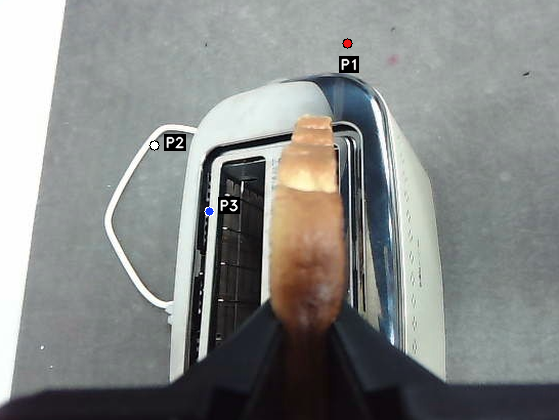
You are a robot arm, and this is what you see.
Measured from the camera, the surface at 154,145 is 629 mm away.
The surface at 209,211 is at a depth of 328 mm.
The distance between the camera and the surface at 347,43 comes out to 522 mm.
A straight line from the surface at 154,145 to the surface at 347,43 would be 284 mm long.
